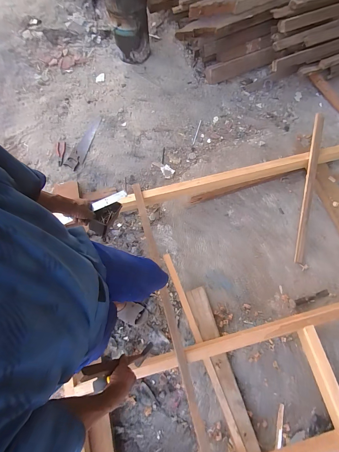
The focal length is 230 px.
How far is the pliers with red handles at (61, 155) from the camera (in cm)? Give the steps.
Endpoints: (61, 141), (61, 166)
Actual size: about 16.4 cm
Apparent size = 166 - 141 = 25 px
Distance from the camera = focal length * actual size / apparent size = 230 * 16.4 / 25 = 150.9 cm
